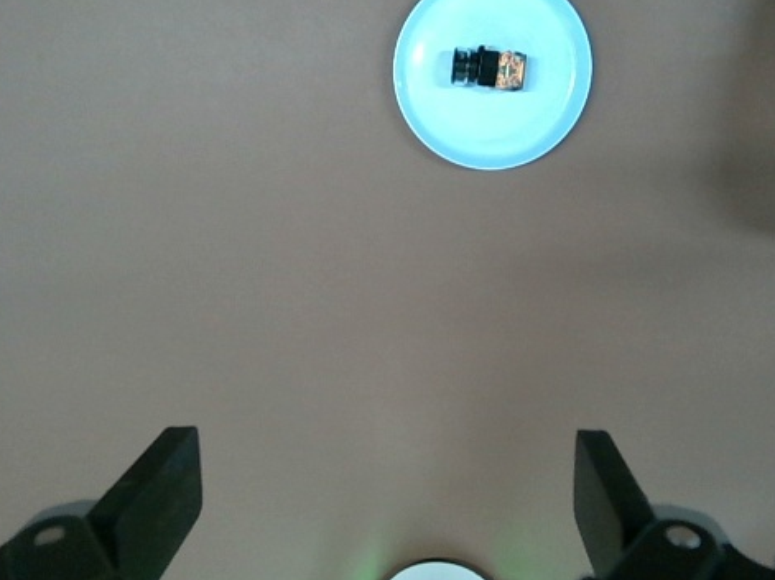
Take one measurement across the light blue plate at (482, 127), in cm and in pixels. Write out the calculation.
Physical size ≈ 18.6 cm
Opposite edges: (394, 68), (591, 68)
Size in the image = 591 - 394 = 197 px
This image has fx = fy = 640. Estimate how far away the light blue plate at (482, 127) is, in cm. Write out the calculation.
Distance = focal length * physical size / size in the image = 640 * 18.6 / 197 = 60.4 cm
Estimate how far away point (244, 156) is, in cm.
64.5
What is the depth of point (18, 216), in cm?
67.0
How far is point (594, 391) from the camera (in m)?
0.678
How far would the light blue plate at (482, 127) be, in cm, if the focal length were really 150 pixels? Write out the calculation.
Distance = focal length * physical size / size in the image = 150 * 18.6 / 197 = 14.2 cm
